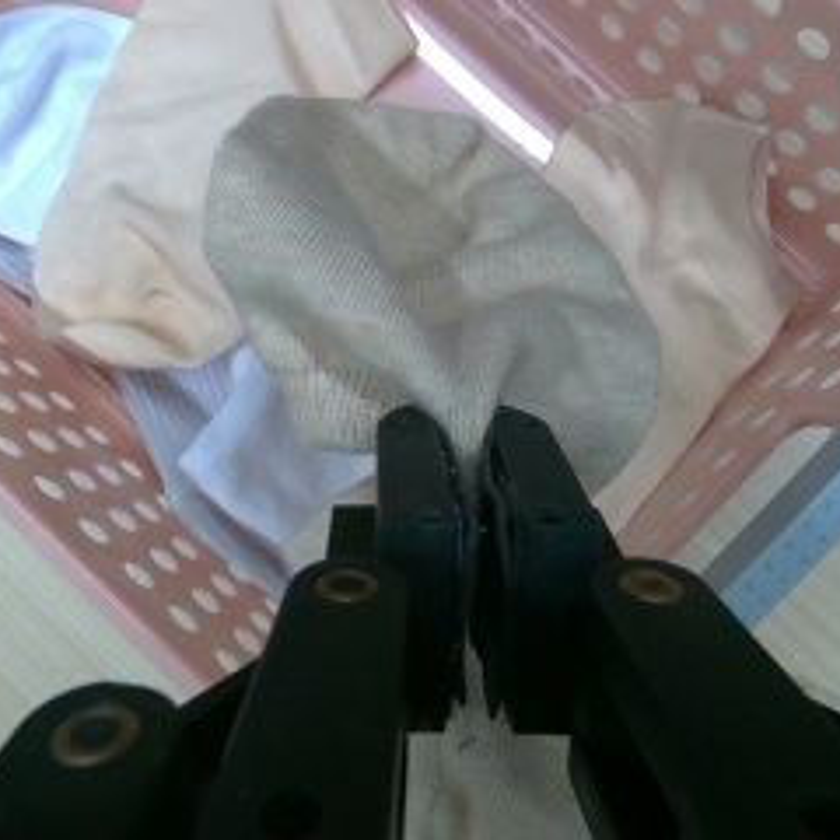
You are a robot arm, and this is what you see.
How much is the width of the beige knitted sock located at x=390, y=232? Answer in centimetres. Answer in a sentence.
The real width of the beige knitted sock located at x=390, y=232 is roughly 8.3 centimetres.
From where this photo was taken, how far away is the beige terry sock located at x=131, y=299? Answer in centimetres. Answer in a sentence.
The beige terry sock located at x=131, y=299 is at a depth of 22.7 centimetres.
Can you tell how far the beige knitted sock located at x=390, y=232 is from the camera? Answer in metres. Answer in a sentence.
The camera is separated from the beige knitted sock located at x=390, y=232 by 0.133 metres.
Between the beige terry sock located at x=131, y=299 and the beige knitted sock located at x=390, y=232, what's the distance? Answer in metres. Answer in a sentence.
Between the beige terry sock located at x=131, y=299 and the beige knitted sock located at x=390, y=232, the distance is 0.122 metres.
